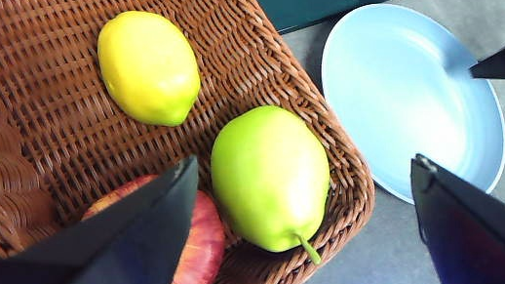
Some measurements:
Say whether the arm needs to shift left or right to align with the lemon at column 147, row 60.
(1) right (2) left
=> (2)
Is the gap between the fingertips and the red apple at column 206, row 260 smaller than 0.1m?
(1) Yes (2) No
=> (1)
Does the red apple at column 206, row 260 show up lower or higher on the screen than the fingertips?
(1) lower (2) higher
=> (1)
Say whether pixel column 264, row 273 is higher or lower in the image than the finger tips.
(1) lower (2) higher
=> (1)
